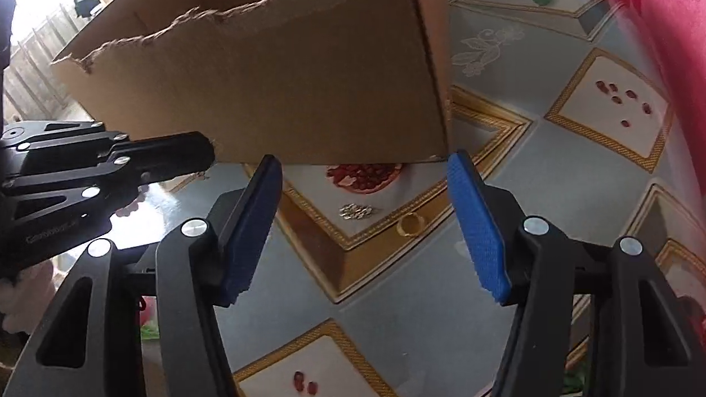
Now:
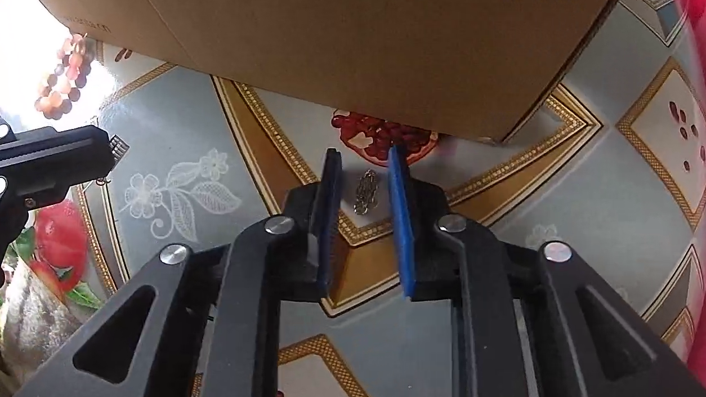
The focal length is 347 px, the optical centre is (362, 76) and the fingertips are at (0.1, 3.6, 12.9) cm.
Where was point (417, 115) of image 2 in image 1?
[379, 153]
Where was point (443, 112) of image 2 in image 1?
[393, 145]
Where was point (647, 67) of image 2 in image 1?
[569, 64]
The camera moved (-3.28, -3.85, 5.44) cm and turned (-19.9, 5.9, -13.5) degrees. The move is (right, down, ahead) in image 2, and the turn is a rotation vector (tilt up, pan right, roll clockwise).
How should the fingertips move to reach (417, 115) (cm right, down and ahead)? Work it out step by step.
In image 1: (379, 153)
Lens distortion: small
With the camera's turn undone = (379, 153) rotated by (19.9, -5.9, 13.5) degrees = (339, 30)
Disparity in y = 30 - 115 = -85 px
Pixels from centre = 30 - 76 = -46 px
Depth = (focal length * move down - pixels from centre * move ahead) / disparity = (347 * (-3.85) - (-46) * 5.44) / (-85) = (-1335.95 - (-250.24)) / (-85) = -1085.71 / (-85) = 12.8 cm
Right of the camera = (x - centre x) * depth / focal length = (417 - 362) * 12.8 / 347 = 2.0 cm
Down from the camera = (y - centre y) * depth / focal length = (115 - 76) * 12.8 / 347 = 1.4 cm
Offset = (right, down, depth) - fingertips = (2.0, 1.4, 12.8) - (0.1, 3.6, 12.9) = (1.9, -2.2, -0.1) cm
Between the fingers? no
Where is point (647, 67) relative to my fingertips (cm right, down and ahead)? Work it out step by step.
In image 1: (569, 64)
Lens distortion: too large to triangulate
Depth by eye ~ 13.2 cm
Right of the camera ~ 14.5 cm
Down from the camera ~ -0.4 cm
Offset = (right, down, depth) - fingertips = (14.5, -0.4, 13.2) - (0.1, 3.6, 12.9) = (14.4, -4.0, 0.3) cm
Between the fingers? no
